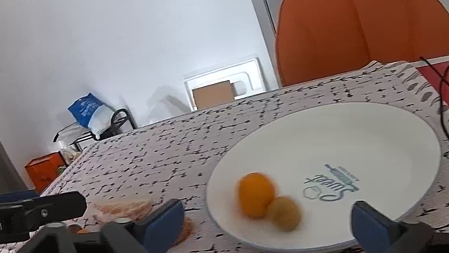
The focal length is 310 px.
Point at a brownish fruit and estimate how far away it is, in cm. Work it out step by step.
Location: (285, 212)
Edges: (271, 203), (299, 225)
Size in pixels = √((299 - 271)² + (225 - 203)²) = 36 px
True size ≈ 2.8 cm
Distance = focal length × true size / size in pixels = 310 × 2.8 / 36 = 24.1 cm
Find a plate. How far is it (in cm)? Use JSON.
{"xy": [403, 129], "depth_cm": 27.3}
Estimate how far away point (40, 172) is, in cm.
204.2
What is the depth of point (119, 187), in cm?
39.4
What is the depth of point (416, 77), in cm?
40.2
